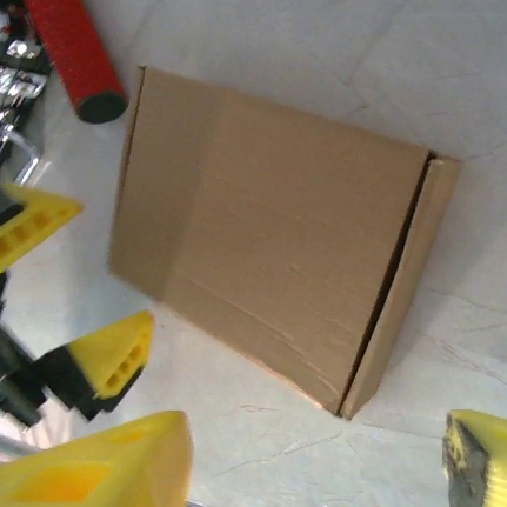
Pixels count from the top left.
Prompt: Would the hand remain short of the box at (281, 224) following a 350 mm forward move along its axis? (Y/N)
Response: N.

Prompt: How far left/right must the TCP travel to sit in line with the box at (281, 224)? A rough figure will do.
Response: Left by 16 mm.

